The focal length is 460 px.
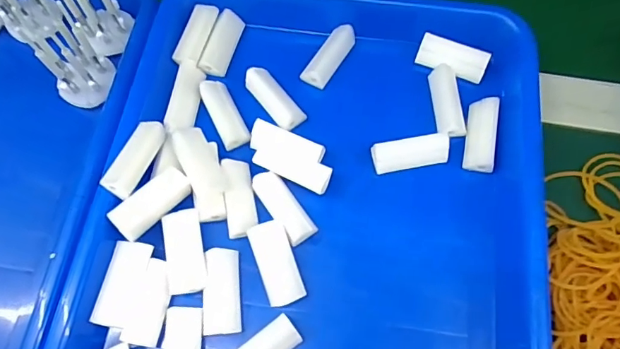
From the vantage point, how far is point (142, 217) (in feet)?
0.85

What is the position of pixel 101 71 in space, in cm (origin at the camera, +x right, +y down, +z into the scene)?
(-14.1, -7.0, 31.3)

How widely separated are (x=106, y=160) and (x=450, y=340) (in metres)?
0.22

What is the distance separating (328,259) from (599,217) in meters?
0.17

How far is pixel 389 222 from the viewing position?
0.909 feet

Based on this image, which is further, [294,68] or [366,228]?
[294,68]

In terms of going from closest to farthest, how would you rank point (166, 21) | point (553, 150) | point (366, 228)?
1. point (366, 228)
2. point (166, 21)
3. point (553, 150)

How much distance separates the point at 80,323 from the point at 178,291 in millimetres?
51

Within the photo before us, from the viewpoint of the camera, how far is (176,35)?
30.9 cm

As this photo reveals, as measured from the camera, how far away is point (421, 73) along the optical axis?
31.1 cm

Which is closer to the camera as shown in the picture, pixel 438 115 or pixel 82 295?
pixel 82 295

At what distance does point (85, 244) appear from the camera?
250 mm

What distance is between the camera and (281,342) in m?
0.24

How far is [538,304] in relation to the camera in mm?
236

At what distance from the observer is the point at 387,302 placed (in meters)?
0.26

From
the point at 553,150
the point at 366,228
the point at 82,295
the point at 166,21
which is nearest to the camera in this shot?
the point at 82,295

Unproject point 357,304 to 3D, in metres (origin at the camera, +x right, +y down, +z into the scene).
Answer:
(0.027, 0.075, 0.264)

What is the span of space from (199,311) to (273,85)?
0.14m

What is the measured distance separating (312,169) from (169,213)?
3.42 inches

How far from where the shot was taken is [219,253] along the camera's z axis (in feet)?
0.86

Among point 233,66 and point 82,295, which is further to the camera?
point 233,66

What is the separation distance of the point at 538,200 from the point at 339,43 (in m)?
0.16

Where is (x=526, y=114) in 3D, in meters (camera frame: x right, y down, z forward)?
(0.130, -0.036, 0.278)
